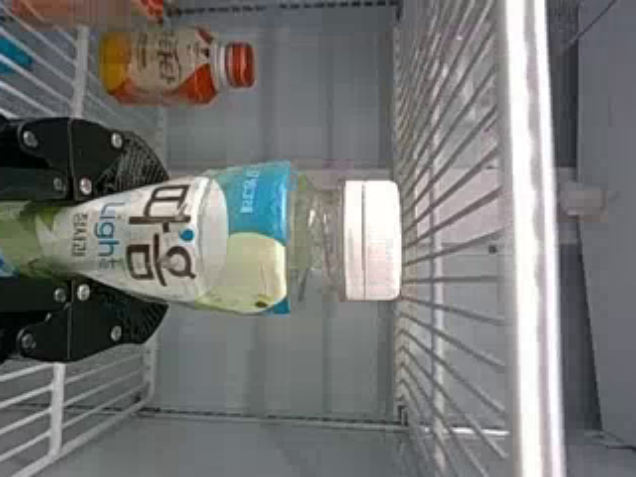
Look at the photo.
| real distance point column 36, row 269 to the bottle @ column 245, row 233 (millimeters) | 77 |
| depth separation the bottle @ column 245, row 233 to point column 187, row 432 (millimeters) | 282 |
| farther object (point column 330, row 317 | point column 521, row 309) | point column 330, row 317 |
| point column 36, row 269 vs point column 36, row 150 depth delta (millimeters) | 24 |
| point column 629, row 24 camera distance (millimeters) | 397 |
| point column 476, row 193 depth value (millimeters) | 465 |
